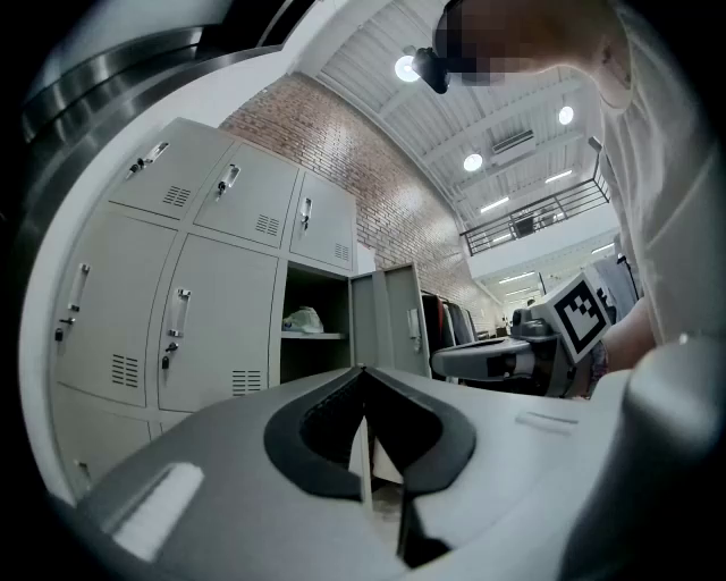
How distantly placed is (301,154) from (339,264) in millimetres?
1267

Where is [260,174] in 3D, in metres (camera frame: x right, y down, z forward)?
(-0.367, -0.408, 0.489)

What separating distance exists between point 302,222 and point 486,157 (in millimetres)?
5761

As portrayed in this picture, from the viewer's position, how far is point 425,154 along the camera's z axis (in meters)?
3.741

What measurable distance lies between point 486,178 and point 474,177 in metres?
0.351

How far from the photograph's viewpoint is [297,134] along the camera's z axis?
1.218m

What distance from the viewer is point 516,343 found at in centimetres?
13.6

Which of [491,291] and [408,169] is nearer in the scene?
[408,169]

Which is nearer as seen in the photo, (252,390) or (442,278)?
(252,390)

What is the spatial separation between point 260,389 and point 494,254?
5.162 metres

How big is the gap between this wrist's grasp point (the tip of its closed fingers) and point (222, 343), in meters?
0.399

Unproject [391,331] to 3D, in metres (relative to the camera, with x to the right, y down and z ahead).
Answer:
(0.091, 0.140, 0.534)

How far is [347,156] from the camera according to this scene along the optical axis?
168.1 centimetres

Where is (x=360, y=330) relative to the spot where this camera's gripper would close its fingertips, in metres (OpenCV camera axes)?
(-0.020, 0.096, 0.482)

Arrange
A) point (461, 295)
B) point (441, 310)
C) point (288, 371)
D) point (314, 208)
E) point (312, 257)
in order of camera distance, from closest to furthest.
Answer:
point (312, 257) < point (314, 208) < point (288, 371) < point (441, 310) < point (461, 295)

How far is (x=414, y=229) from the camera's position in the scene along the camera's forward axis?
2313 mm

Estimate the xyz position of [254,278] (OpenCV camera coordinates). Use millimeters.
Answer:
(-292, -27, 415)

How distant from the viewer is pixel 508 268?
139.22 inches

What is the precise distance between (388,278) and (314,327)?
0.301 metres

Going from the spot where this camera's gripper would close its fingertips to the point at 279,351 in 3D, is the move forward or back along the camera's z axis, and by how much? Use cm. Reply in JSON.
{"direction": "forward", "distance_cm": 29.9}

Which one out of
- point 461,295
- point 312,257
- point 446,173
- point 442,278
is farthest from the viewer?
point 446,173

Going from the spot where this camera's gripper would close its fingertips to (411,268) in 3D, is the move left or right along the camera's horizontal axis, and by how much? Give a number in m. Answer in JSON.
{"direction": "right", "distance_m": 0.151}

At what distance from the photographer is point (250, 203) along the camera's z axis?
44.7 cm

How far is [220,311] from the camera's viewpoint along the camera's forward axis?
33.4 cm

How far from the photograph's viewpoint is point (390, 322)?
54.4cm

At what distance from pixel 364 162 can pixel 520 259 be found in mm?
4178

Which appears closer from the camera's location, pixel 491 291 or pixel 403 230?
pixel 403 230
